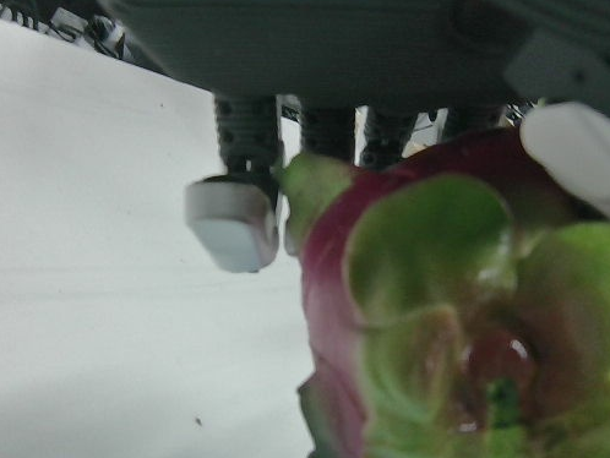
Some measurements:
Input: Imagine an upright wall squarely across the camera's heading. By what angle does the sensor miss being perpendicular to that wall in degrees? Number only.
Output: 67
